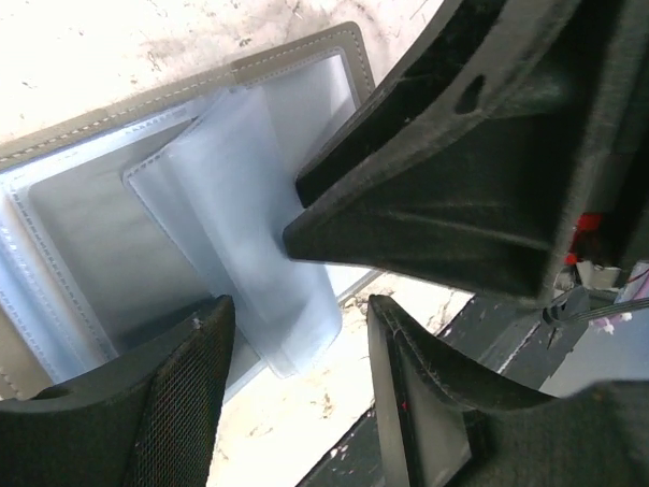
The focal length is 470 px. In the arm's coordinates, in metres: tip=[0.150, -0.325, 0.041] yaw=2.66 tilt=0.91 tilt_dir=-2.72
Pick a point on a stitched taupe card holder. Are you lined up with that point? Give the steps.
Stitched taupe card holder: pixel (29, 248)
Where the gripper would land if lowered vertically: (275, 293)
Offset right in the image ≈ -0.069 m
Offset up in the image ≈ 0.022 m
Image right, in the arm's axes = (cos(yaw), sin(yaw)) = (cos(2.66), sin(2.66)) = (-0.886, 0.463)
Image up, in the arm's axes = (-sin(yaw), cos(yaw)) = (-0.463, -0.886)
Move = offset right × image right + offset up × image up = -0.069 × (-0.886, 0.463) + 0.022 × (-0.463, -0.886) = (0.051, -0.051) m
Target = tip + move = (0.150, -0.325) + (0.051, -0.051) = (0.201, -0.376) m
Distance to move = √(0.051² + (-0.051)²) = 0.072 m
Lined up (within 0.02 m)? 0.072 ≥ 0.02, so no
